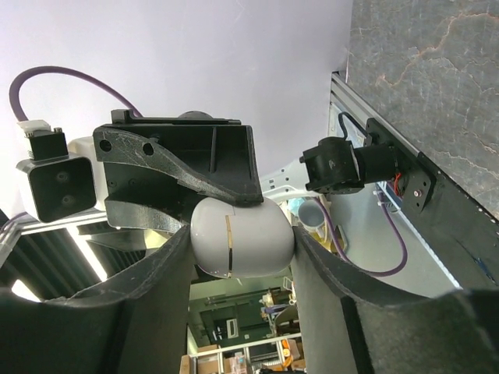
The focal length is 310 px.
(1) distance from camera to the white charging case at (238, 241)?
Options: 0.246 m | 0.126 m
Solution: 0.126 m
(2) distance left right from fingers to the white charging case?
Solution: left: 0.002 m
